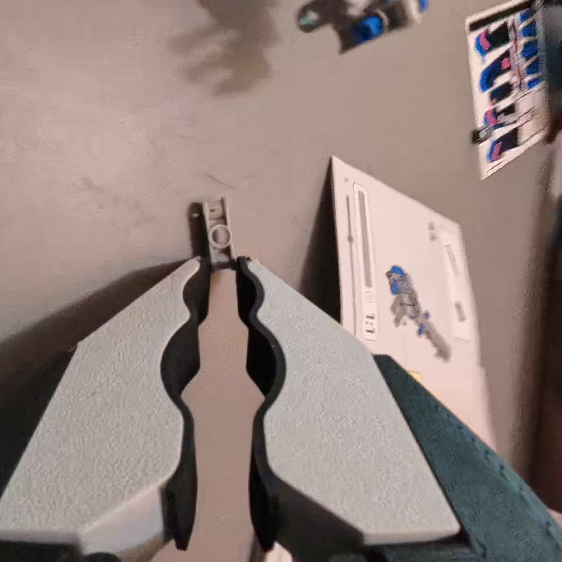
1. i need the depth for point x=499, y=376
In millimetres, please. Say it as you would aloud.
three hundred twenty millimetres
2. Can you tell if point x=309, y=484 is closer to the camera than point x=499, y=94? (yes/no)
yes
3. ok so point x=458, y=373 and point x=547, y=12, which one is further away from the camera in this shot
point x=547, y=12
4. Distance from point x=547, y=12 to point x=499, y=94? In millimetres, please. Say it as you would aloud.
seventy-two millimetres
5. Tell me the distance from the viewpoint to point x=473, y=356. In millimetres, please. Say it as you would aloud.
two hundred forty-three millimetres
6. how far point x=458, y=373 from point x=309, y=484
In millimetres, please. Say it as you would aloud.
one hundred eighty millimetres
